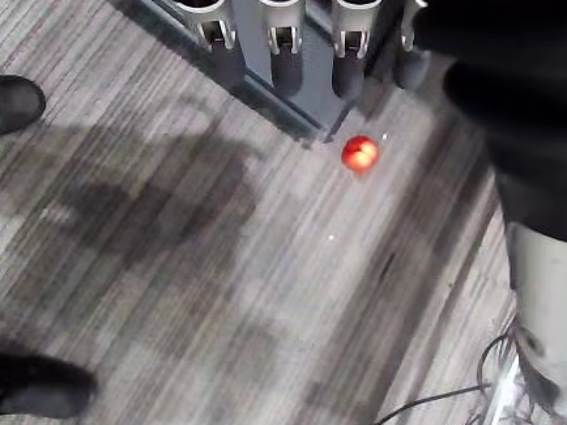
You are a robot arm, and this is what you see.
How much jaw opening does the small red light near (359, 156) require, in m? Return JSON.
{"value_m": 0.061}

